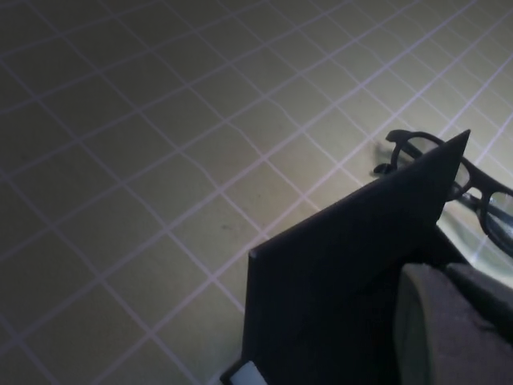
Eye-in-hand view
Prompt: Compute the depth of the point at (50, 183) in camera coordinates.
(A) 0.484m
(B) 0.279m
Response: B

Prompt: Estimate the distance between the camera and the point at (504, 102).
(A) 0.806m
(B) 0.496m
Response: B

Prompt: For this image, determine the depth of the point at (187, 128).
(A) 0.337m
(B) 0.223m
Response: A

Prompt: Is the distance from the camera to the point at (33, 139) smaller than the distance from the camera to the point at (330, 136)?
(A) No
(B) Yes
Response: B

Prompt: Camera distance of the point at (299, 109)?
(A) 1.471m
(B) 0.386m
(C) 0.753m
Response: B

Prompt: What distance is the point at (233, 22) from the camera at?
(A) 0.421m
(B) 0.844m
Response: A

